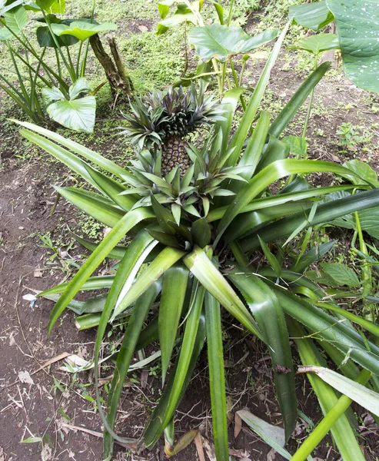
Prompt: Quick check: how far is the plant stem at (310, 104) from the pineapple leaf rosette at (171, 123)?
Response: Around 0.7 m.

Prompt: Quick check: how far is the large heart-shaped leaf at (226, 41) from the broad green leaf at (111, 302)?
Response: Around 1.0 m.

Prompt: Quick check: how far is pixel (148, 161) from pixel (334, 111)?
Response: Around 1.3 m.

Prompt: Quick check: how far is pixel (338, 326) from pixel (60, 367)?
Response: Around 1.0 m.

